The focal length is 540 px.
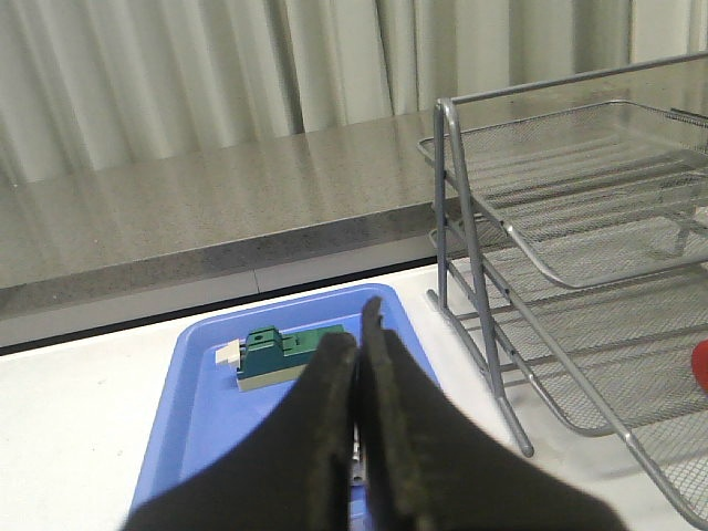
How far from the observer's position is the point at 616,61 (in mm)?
1315

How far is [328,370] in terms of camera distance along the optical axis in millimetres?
99

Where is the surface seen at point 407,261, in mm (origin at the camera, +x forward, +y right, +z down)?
(772, 75, 29)

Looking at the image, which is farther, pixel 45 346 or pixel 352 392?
pixel 45 346

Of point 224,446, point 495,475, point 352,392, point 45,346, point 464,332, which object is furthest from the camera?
point 45,346

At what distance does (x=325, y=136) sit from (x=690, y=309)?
839 millimetres

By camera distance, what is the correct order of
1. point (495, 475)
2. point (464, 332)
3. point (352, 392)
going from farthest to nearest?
point (464, 332)
point (352, 392)
point (495, 475)

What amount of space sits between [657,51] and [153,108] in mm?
1187

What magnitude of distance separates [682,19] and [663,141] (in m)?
0.899

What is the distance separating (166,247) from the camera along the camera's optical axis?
2.410 feet

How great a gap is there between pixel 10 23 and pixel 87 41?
0.151 m

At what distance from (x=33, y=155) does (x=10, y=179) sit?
0.101 meters

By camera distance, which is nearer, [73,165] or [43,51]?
[43,51]

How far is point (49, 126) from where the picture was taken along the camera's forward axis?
4.062 ft

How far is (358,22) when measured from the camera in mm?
1205

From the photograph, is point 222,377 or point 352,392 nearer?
point 352,392

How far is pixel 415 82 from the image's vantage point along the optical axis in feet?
4.215

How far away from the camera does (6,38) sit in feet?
3.749

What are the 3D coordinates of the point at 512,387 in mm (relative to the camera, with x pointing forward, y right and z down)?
(517, 150, 139)

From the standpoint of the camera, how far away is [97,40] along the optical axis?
1190 millimetres

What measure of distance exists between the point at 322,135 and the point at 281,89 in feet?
0.457

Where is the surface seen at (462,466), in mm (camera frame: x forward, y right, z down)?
(66, 13, 27)

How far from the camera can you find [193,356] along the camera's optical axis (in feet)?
2.026
